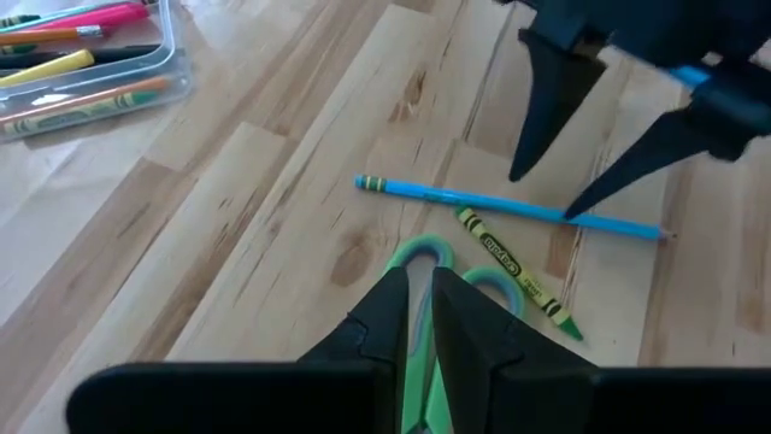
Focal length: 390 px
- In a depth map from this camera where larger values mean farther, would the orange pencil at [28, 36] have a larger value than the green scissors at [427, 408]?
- Yes
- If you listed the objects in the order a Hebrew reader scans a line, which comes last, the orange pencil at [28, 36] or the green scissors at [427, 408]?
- The orange pencil
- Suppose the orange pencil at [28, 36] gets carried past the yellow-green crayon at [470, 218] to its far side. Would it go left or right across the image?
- Right
